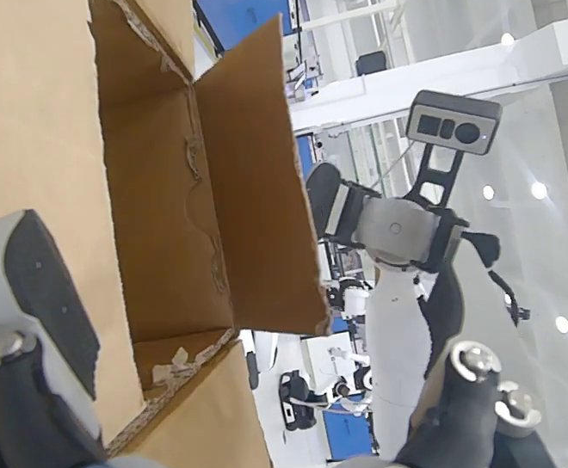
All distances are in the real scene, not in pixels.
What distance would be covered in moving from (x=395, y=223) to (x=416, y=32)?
665.5 cm

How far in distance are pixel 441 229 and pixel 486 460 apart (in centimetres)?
25.1

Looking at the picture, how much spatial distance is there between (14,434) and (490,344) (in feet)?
0.308

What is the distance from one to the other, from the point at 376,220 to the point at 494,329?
23.4 centimetres

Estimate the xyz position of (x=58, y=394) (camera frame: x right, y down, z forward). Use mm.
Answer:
(-43, 31, 75)

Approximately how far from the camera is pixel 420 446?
71 mm

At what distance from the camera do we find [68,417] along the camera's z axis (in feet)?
0.235

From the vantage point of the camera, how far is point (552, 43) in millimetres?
4524

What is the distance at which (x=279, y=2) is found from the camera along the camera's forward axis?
161.46 inches

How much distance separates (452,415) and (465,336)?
22mm

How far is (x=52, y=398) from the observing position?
0.238ft

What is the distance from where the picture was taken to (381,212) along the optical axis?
12.74 inches

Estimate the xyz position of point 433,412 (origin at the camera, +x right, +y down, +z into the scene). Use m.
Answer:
(0.027, 0.033, 0.078)

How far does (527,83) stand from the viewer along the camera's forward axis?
499.9 centimetres

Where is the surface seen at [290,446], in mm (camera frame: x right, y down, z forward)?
(68, 2246, 4386)

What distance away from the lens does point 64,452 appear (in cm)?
6.5

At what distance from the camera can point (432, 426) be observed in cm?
7.4
